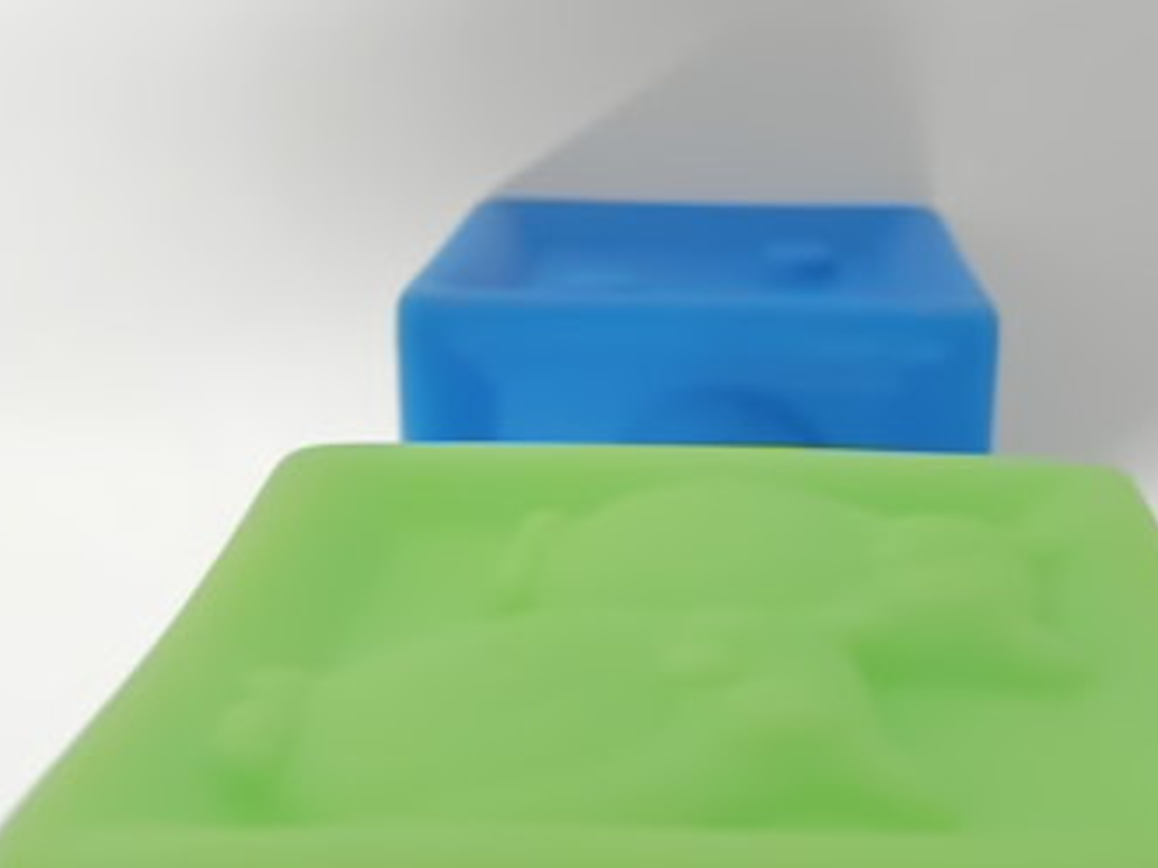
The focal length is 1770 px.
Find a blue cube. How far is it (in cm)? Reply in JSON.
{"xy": [565, 323], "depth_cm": 16.0}
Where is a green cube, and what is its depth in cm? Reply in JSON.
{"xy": [603, 866], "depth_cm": 7.0}
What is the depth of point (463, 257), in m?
0.18
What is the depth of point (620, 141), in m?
0.21
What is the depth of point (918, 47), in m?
0.20
